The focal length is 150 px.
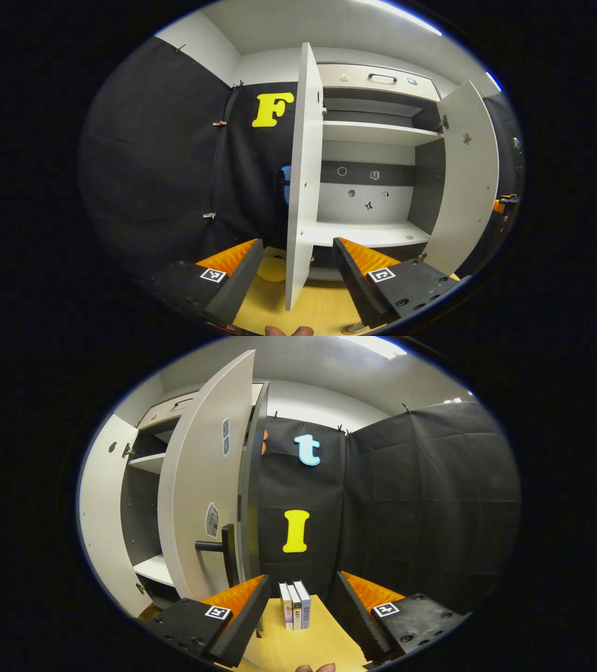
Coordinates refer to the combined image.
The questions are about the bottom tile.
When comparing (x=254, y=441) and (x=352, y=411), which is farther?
(x=352, y=411)

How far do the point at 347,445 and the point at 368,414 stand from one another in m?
1.150

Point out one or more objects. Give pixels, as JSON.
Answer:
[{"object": "cabinet", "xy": [140, 522]}, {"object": "dark bar handle", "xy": [224, 550]}]

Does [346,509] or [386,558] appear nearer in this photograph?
[386,558]

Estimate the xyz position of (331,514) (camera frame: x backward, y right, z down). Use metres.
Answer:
(-1.088, 0.235, 0.058)

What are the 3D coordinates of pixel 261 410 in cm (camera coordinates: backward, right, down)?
(-34.4, -11.2, -32.5)

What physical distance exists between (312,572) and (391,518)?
735 millimetres

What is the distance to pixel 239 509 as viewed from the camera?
0.314 m

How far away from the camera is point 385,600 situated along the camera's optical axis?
7.2cm

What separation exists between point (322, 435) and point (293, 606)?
1.284 m

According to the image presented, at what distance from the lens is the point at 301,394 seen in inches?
47.40

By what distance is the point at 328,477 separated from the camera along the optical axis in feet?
3.539

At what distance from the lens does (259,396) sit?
32.0cm

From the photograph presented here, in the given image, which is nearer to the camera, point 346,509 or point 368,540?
point 368,540

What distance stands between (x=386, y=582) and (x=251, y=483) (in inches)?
35.23

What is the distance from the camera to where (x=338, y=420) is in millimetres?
1256

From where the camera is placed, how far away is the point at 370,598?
79mm

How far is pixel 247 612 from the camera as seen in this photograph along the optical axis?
7.1cm
